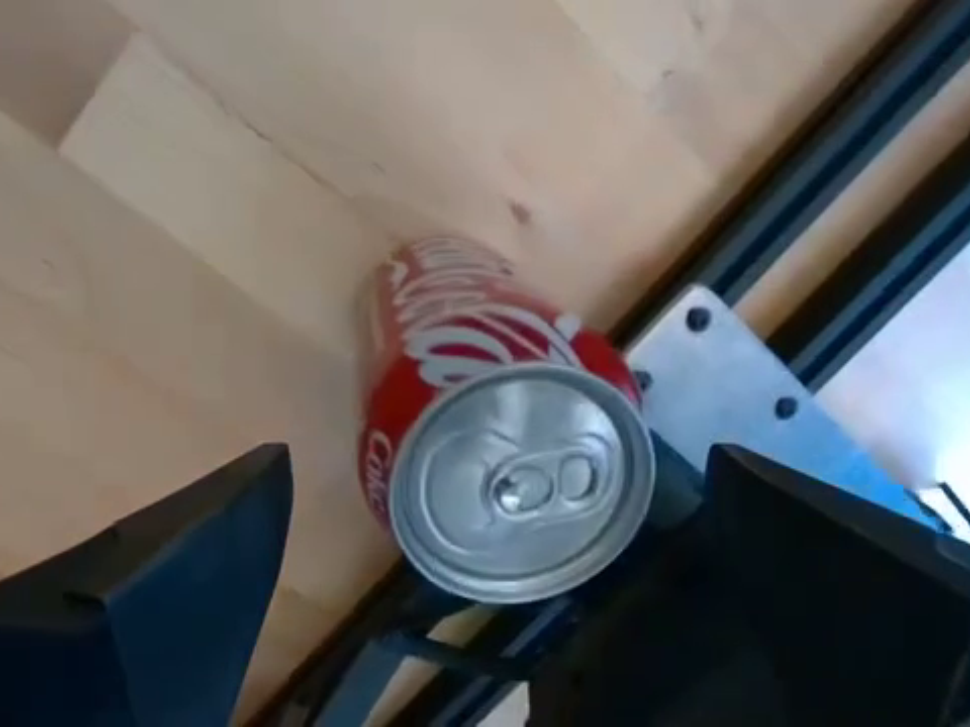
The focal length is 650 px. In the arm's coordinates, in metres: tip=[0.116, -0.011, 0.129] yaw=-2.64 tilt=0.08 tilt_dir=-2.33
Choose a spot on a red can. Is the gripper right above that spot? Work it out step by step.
Red can: at (510, 475)
Going straight down, the gripper lands at: (498, 429)
Offset right in the image ≈ 0.002 m
Offset up in the image ≈ -0.010 m
Image right, in the arm's axes = (cos(yaw), sin(yaw)) = (cos(-2.64), sin(-2.64)) = (-0.877, -0.481)
Image up, in the arm's axes = (-sin(yaw), cos(yaw)) = (0.481, -0.877)
Move = offset right × image right + offset up × image up = 0.002 × (-0.877, -0.481) + (-0.010) × (0.481, -0.877) = (-0.007, 0.008) m
Target = tip + move = (0.116, -0.011) + (-0.007, 0.008) = (0.109, -0.003) m
Distance to move = √((-0.007)² + 0.008²) = 0.011 m
Lined up (within 0.02 m)? 0.011 < 0.02, so yes
